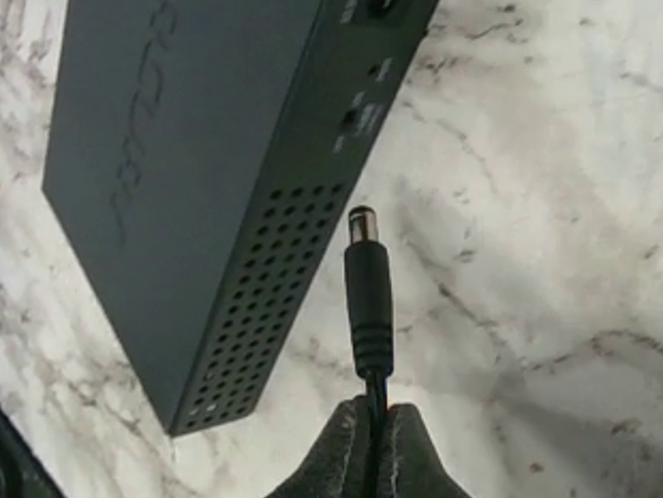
Prompt: Find the depth of the point at (512, 152).
A: 15 cm B: 7 cm
Response: A

Prompt: Less than 60 cm from the camera: is that where the point at (11, 308) is?
A: Yes B: No
Response: A

Prompt: The point at (469, 227) or the point at (283, 323), which one's closer?
A: the point at (469, 227) B: the point at (283, 323)
Response: A

Prompt: Can you tell me which is farther away, the point at (426, 486) or the point at (456, 246)?
A: the point at (426, 486) B: the point at (456, 246)
Response: B

Prompt: Need depth of the point at (212, 473) from the camera.
A: 7 cm B: 26 cm C: 51 cm D: 14 cm
Response: B

Prompt: How far does the point at (212, 473) sit from the point at (11, 308)?
A: 41 cm B: 29 cm C: 20 cm D: 14 cm
Response: C

Prompt: The point at (469, 227) and the point at (283, 323): distance?
A: 7 cm B: 2 cm C: 3 cm
Response: A

